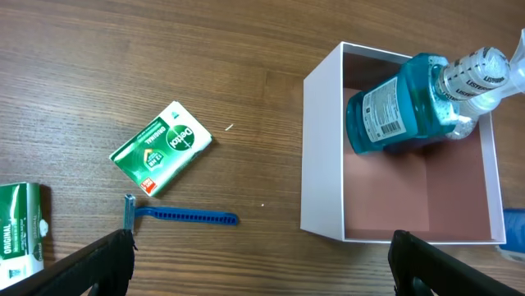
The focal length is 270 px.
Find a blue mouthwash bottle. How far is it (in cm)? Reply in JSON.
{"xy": [401, 111], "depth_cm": 25.5}
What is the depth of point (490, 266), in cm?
37.1
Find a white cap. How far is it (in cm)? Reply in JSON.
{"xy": [484, 71], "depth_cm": 18.5}
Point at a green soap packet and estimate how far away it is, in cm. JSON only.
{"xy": [161, 149], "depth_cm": 26.4}
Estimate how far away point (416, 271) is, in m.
0.078
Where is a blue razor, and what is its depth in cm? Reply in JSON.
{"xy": [181, 215], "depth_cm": 27.9}
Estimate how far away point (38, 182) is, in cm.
25.6
